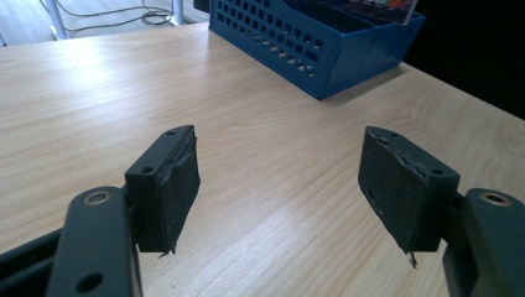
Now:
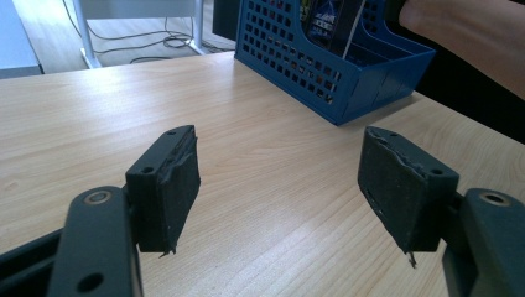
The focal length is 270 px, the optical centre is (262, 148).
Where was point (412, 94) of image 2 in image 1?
[400, 66]
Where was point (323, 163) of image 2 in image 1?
[303, 141]
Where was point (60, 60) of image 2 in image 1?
[28, 39]
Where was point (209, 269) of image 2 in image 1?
[170, 264]
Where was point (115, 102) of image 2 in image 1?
[69, 79]
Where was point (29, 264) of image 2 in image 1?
on the gripper
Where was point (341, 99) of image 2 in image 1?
[323, 71]
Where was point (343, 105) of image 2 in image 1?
[325, 77]
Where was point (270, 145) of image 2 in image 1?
[245, 123]
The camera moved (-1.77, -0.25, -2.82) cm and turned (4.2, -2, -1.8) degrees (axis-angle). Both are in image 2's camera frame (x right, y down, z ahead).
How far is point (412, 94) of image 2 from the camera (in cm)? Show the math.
Match in image 1: (400, 66)
Lens distortion: small
With the camera's turn undone = (400, 66) rotated by (-4.2, 2, 1.8) degrees = (412, 90)
Parallax in y = 90 − 94 = -4 px, too small to triangulate
Estimated depth ≈ 53.1 cm
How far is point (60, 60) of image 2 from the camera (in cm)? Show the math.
Match in image 1: (28, 39)
Lens distortion: small
With the camera's turn undone = (28, 39) rotated by (-4.2, 2, 1.8) degrees = (53, 57)
Parallax in x = 53 − 60 = -7 px, too small to triangulate
Estimated depth ≈ 157.9 cm
